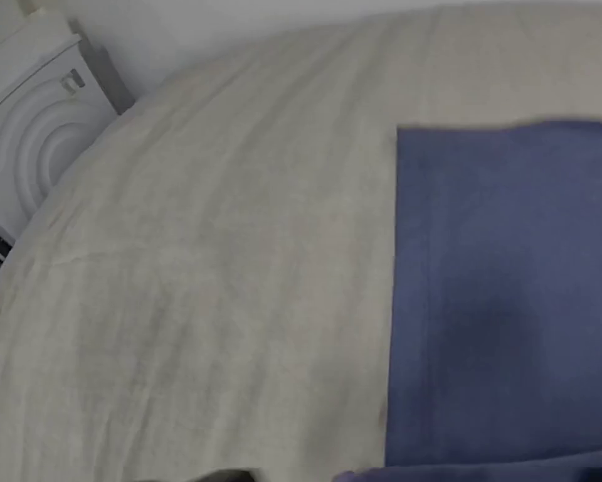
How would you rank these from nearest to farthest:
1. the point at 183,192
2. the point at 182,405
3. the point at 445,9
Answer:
the point at 182,405
the point at 183,192
the point at 445,9

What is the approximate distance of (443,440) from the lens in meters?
0.13

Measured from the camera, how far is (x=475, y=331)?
0.497 feet

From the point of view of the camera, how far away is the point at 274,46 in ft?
2.56

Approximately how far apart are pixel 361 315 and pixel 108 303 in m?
0.25

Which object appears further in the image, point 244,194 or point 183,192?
point 183,192

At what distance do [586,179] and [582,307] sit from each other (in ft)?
0.34

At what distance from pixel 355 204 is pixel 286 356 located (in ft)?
0.37

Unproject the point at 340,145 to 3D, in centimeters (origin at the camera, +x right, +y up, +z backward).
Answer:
(3.1, 8.3, -30.6)

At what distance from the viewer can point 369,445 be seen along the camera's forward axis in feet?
0.46

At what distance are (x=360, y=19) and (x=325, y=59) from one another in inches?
12.82

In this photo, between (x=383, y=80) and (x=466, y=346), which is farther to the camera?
(x=383, y=80)

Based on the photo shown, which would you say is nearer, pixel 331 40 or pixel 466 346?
pixel 466 346

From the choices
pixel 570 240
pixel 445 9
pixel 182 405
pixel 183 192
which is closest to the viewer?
pixel 570 240

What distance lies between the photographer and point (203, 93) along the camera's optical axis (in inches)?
26.76

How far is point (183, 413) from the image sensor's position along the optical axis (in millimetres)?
198

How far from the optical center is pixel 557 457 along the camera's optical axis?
9.7 centimetres

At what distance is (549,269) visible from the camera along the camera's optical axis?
0.15 m

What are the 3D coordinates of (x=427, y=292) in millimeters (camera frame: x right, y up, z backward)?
(66, -27, -177)

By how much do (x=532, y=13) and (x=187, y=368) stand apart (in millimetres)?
736

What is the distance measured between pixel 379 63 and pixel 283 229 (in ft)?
0.99

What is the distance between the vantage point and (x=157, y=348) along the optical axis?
0.797ft

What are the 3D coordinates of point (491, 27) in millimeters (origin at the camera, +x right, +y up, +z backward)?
(261, 354, -447)
